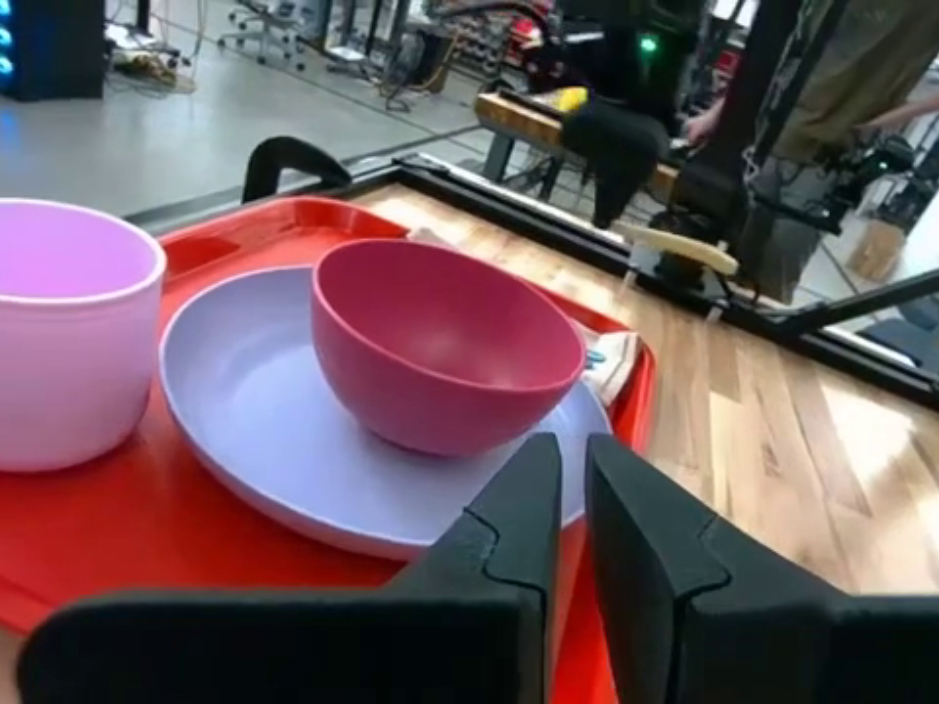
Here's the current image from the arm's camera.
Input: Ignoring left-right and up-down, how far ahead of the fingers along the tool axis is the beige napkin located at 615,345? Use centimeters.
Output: Approximately 41.4 cm
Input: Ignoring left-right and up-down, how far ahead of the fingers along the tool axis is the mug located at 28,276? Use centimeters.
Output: Approximately 17.9 cm
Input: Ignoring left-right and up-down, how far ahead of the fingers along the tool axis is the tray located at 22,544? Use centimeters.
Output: Approximately 10.5 cm
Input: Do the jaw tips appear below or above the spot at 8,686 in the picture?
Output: Above
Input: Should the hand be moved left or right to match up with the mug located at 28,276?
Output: Left
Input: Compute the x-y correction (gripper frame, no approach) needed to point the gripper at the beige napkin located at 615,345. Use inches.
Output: Right: 2.7 in; down: 4.6 in
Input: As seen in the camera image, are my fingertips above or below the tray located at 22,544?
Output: Above
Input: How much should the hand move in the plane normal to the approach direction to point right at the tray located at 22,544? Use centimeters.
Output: Left: 20.2 cm; down: 9.4 cm
